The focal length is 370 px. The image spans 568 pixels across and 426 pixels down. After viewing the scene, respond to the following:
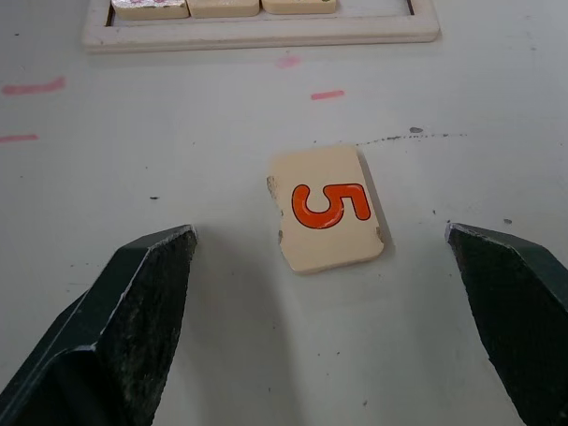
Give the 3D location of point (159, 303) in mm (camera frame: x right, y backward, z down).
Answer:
(-26, -75, 19)

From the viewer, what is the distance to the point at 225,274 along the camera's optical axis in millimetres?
99

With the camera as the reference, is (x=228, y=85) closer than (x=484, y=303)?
No

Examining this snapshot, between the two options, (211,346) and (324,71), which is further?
(324,71)

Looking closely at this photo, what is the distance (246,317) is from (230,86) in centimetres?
7.6

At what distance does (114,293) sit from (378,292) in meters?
0.06

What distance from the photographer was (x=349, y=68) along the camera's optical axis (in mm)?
127

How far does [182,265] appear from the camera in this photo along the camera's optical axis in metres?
0.09

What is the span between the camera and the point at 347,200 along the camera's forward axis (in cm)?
10.5

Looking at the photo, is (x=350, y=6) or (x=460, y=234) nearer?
(x=460, y=234)

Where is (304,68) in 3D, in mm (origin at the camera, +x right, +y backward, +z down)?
(7, -128, -50)

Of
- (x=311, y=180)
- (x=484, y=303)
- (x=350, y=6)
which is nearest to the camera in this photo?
(x=484, y=303)

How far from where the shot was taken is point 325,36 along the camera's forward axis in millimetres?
132

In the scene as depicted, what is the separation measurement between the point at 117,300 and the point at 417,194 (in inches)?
3.34

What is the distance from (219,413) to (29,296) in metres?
0.06

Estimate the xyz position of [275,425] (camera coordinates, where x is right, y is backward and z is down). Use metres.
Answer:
(-0.002, -0.085, 0.049)

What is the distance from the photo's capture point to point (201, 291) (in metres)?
0.10

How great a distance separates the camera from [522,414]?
2.77 inches

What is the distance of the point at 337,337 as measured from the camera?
0.09 m

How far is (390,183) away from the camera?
110 mm

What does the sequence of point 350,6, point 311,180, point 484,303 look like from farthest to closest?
point 350,6 → point 311,180 → point 484,303

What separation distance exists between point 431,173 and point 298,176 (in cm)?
4.1
